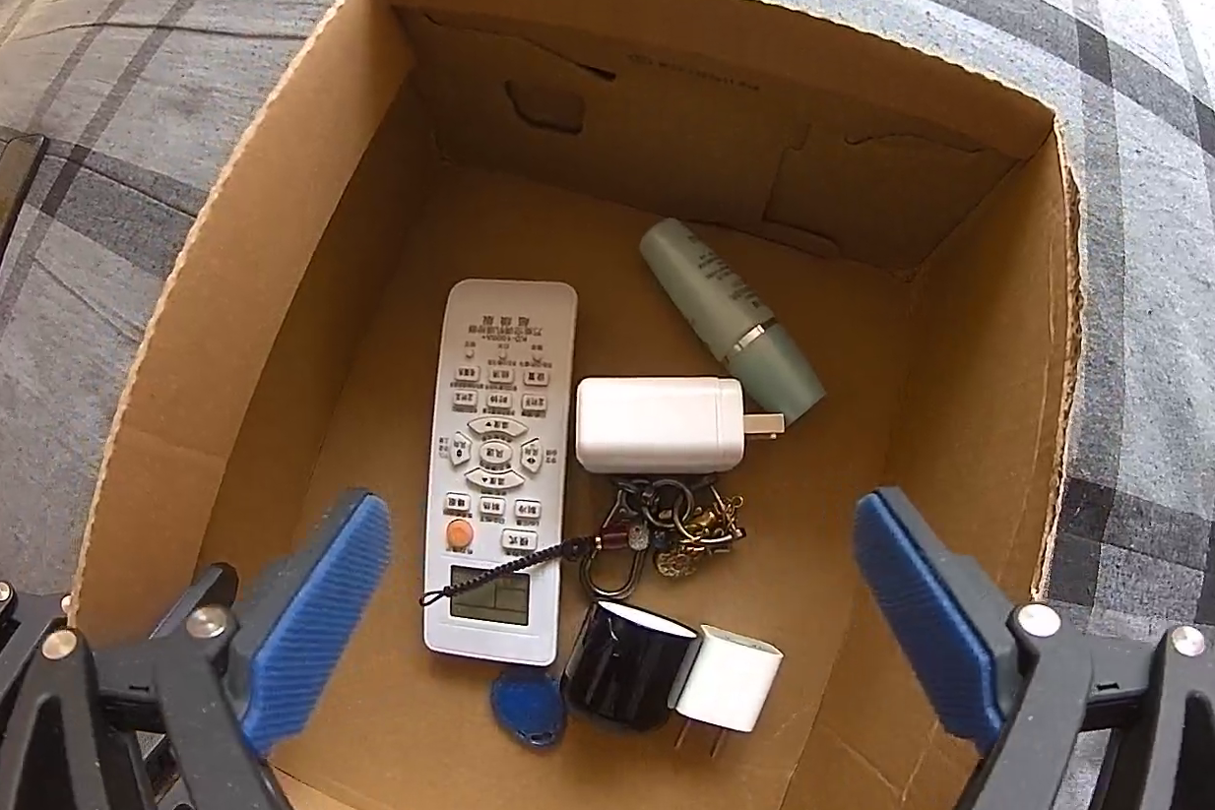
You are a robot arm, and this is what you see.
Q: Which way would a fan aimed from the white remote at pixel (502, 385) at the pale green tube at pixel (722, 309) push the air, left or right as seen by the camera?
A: right
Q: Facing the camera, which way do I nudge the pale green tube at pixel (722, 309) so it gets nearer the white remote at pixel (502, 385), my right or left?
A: right
